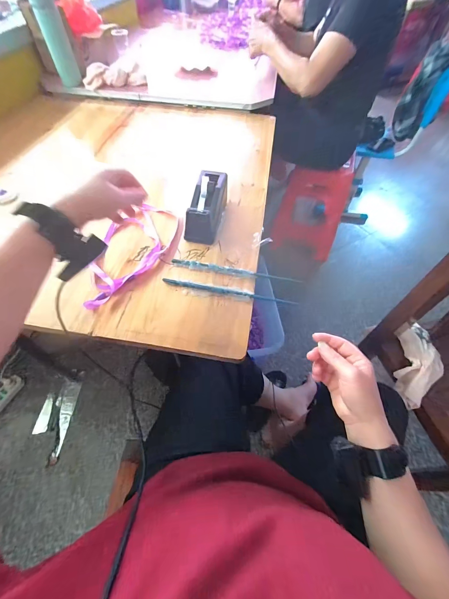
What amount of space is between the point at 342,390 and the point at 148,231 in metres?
0.445

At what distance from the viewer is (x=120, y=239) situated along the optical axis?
1.685ft

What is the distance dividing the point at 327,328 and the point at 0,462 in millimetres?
1353

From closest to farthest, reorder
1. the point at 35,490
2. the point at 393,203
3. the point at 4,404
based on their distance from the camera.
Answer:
the point at 35,490 → the point at 4,404 → the point at 393,203

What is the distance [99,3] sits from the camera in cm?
131.4

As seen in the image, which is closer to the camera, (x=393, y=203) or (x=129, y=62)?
(x=129, y=62)

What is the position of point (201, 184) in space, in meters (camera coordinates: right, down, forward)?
(-0.045, -0.220, 0.504)

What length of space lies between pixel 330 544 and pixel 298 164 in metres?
1.287

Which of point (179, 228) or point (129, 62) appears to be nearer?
point (179, 228)

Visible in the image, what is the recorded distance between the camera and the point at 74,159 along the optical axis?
2.379 ft

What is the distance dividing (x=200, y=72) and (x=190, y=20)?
858 mm

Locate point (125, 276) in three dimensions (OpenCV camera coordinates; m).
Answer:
(-0.172, -0.039, 0.455)

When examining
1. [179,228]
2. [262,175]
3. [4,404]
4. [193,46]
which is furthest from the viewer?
[193,46]

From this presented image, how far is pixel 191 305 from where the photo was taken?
430mm

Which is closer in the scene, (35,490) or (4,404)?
(35,490)

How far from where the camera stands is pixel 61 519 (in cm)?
83.3

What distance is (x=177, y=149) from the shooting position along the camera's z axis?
75.7 centimetres

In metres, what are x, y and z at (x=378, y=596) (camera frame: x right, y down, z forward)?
(0.134, 0.258, 0.228)

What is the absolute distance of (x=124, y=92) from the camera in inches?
35.45

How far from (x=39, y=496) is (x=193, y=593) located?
99.2 cm

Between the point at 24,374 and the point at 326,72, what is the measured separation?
1.513 metres

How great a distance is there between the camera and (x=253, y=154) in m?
0.711

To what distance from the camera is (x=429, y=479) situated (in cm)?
92.9
